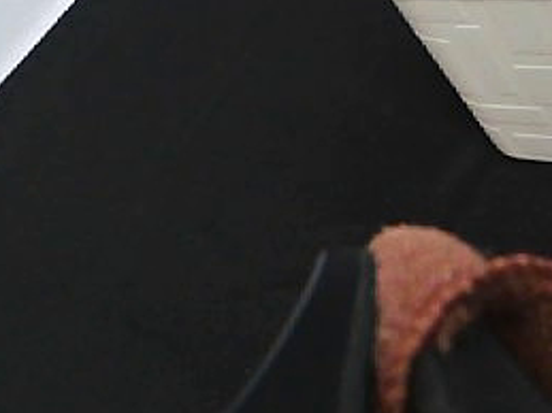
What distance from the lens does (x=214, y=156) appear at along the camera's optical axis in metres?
0.693

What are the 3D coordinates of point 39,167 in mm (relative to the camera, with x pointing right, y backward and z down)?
(-169, -782, -30)

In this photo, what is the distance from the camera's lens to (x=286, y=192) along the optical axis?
0.640 metres

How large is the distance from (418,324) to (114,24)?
30.66 inches

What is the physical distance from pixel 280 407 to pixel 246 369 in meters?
0.498

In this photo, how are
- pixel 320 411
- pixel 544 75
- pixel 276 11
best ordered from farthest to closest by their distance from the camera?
pixel 276 11
pixel 544 75
pixel 320 411

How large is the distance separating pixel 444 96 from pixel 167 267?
0.196 m

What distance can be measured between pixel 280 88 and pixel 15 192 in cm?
21.1

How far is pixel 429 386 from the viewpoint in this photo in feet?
0.292

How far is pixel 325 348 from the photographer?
9.5cm

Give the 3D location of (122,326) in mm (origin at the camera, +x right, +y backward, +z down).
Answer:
(-88, -644, 68)

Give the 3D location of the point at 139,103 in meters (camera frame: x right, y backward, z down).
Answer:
(-0.098, -0.768, -0.075)

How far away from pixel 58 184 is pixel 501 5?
39.1 cm

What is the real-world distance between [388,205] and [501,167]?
0.222 ft

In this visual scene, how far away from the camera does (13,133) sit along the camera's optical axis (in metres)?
0.823

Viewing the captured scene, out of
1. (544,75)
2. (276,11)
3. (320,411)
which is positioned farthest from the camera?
(276,11)

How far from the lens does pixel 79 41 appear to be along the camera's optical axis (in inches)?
33.75

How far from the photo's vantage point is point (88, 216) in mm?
721

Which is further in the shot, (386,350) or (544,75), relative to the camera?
(544,75)

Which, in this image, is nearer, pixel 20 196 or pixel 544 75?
pixel 544 75

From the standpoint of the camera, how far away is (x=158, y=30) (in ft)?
2.660

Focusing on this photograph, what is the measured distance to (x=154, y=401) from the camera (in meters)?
0.600
